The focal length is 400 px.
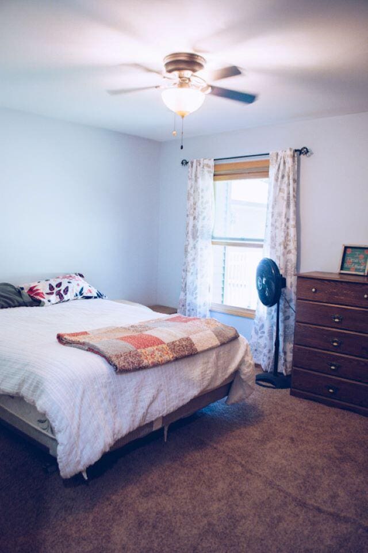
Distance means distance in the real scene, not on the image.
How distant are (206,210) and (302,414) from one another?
7.75ft

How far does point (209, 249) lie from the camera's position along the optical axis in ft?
14.7

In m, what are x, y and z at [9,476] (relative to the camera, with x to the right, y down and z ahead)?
(-0.94, 1.07, 2.16)

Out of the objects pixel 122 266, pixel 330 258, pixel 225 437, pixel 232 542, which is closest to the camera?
pixel 232 542

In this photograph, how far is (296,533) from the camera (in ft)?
6.04

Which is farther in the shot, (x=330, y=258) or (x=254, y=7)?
(x=330, y=258)

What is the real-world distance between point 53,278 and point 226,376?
2.11 meters

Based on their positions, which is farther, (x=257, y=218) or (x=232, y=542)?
(x=257, y=218)

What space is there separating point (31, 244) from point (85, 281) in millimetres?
678

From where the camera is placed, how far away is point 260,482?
86.4 inches

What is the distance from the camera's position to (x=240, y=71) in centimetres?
256

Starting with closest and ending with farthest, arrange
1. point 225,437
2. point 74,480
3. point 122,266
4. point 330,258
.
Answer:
point 74,480, point 225,437, point 330,258, point 122,266

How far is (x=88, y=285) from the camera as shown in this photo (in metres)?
4.02

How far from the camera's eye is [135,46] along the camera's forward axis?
2238 millimetres

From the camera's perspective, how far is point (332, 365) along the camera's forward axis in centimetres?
315

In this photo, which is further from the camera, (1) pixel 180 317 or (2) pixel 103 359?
(1) pixel 180 317

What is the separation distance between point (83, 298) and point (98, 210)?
1060 millimetres

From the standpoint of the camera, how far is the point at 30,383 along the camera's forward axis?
205 cm

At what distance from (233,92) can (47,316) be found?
2218 millimetres

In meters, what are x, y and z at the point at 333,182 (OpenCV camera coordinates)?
(1.33, -0.84, 3.60)

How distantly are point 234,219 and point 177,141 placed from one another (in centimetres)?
121

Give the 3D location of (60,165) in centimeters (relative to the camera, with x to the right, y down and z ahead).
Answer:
(-123, -111, 403)

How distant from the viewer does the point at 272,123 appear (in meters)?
3.89
